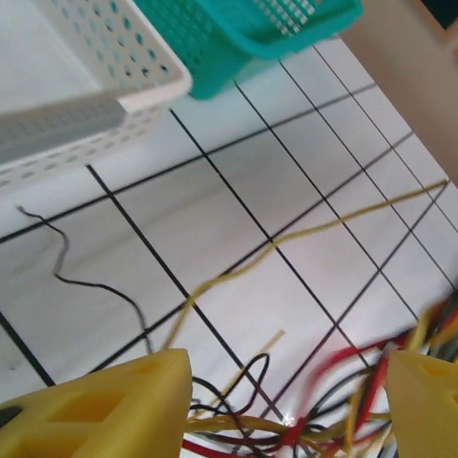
If the gripper is at the image centre, which way, right or left, must it move in the image to get away from the white basket located at column 78, row 75? Format: JSON
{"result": "right"}
If a spotlight crossed the photo starting at the left edge, would it light the white basket located at column 78, row 75 after or before lighting the centre? Format: JSON
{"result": "before"}
